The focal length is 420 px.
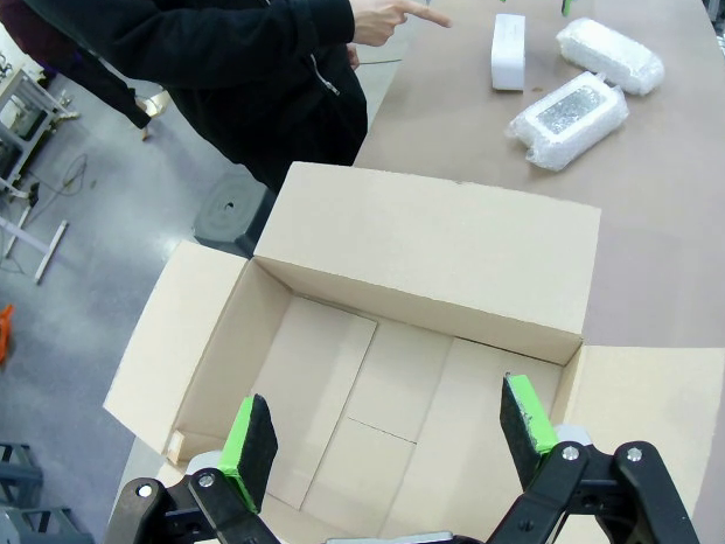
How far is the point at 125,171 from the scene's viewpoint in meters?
2.458

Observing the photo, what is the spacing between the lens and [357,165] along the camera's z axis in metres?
0.604

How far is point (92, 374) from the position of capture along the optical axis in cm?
183.7

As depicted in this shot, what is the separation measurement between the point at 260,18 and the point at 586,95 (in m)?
0.439

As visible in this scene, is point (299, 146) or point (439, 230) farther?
point (299, 146)

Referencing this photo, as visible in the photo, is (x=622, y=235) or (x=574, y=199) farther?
(x=574, y=199)

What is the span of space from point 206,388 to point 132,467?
1.573 metres

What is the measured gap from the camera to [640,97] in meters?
0.502

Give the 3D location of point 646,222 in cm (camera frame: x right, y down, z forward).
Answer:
(34.7, -6.2, 43.4)

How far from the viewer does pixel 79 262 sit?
2.254 metres

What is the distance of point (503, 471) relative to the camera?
14.99 inches

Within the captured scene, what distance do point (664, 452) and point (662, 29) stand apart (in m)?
0.738

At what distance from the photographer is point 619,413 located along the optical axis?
0.265m

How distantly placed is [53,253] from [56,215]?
1.310ft

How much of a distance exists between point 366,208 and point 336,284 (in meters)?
0.085

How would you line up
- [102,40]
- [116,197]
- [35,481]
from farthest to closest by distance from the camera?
[116,197]
[35,481]
[102,40]

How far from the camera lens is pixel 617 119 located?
46.6cm

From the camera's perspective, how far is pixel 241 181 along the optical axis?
4.543 ft

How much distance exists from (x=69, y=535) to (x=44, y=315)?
145.5cm

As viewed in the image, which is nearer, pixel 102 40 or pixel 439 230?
pixel 439 230

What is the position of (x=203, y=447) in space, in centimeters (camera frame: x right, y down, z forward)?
(-18.6, 20.5, 44.1)

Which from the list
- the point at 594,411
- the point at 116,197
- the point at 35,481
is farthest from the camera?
the point at 116,197

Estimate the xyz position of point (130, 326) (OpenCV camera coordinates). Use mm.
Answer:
(-1153, 267, 1868)
